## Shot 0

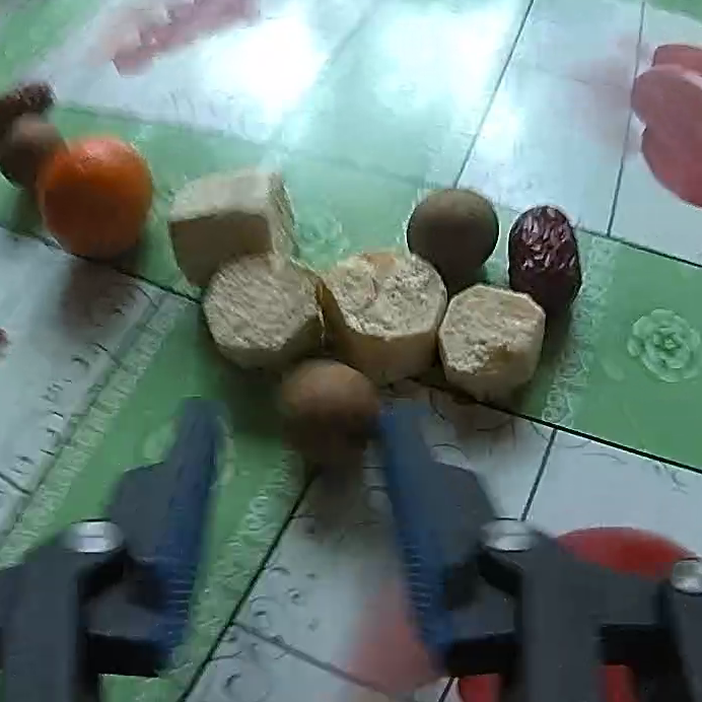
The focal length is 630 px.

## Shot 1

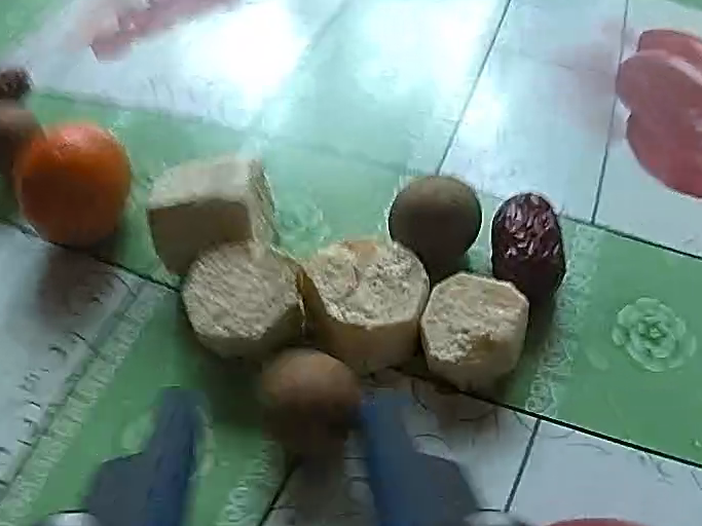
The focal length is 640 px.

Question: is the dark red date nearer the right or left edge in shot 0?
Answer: right

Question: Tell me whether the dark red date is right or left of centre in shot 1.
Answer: right

